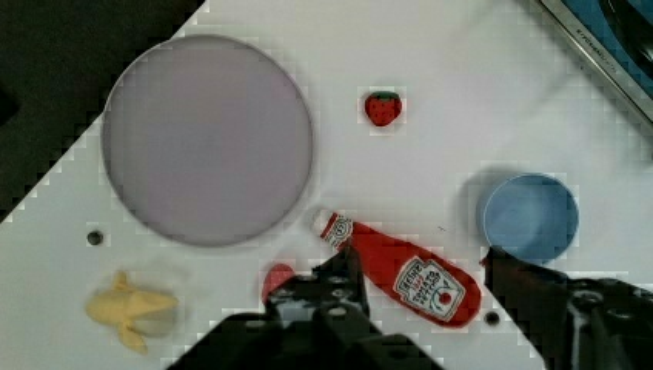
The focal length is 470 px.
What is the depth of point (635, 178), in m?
0.579
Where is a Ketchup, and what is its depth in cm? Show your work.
Pixel: (425, 282)
Endpoints: (316, 218), (476, 314)
Size in the image = √((476 − 316)² + (314 − 218)²) = 187 px
Actual size ≈ 20.9 cm
Depth = focal length × actual size ÷ size in the image = 470 × 20.9 ÷ 187 = 52.5 cm
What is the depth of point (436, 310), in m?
0.533
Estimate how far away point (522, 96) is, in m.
0.581
